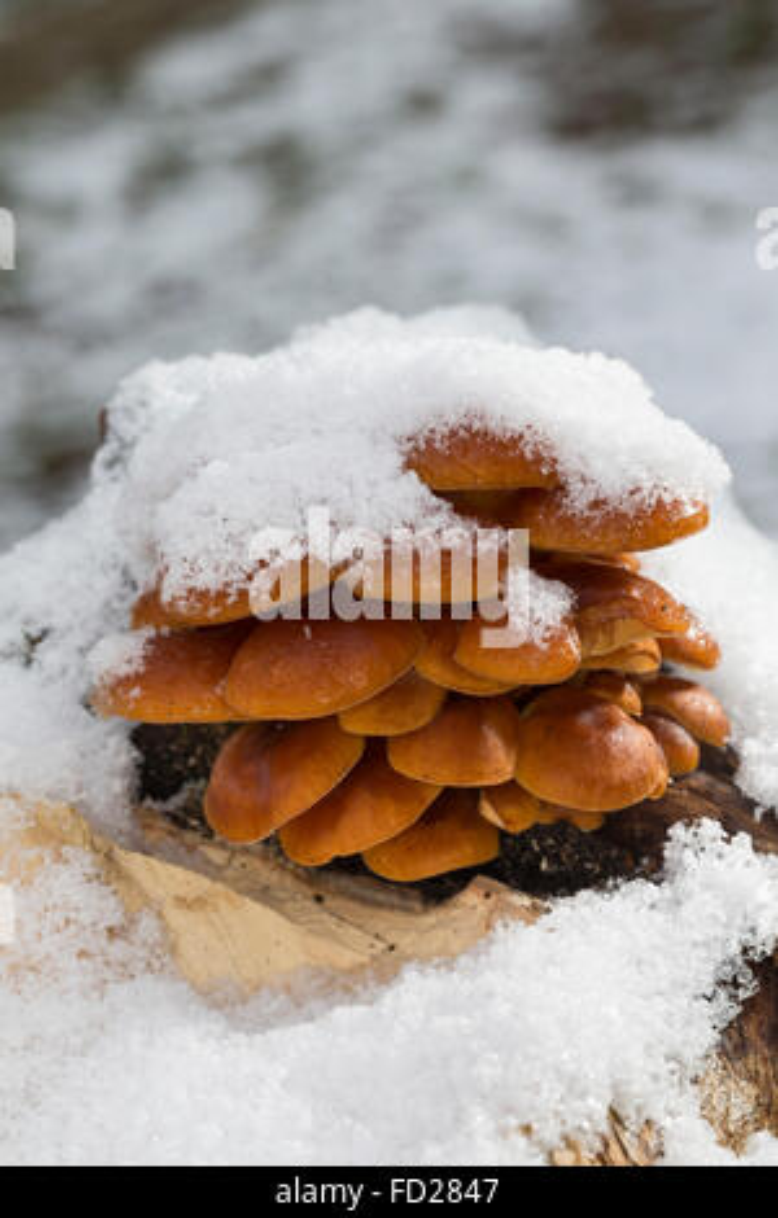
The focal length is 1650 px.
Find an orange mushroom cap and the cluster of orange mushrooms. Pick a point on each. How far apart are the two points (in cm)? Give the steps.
Orange mushroom cap: at (317, 667), depth ≈ 32.3 cm
Cluster of orange mushrooms: at (436, 685), depth ≈ 34.6 cm
Gap across the image ≈ 2.5 cm
Depth gap = 34.6 - 32.3 = 2.3 cm
Straight-line distance = sqrt(gap across the image^2 + depth gap^2) = sqrt(2.5^2 + 2.3^2) = 3.4 cm
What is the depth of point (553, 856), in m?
0.37
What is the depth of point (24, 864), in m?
0.36
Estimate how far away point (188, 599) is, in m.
0.33
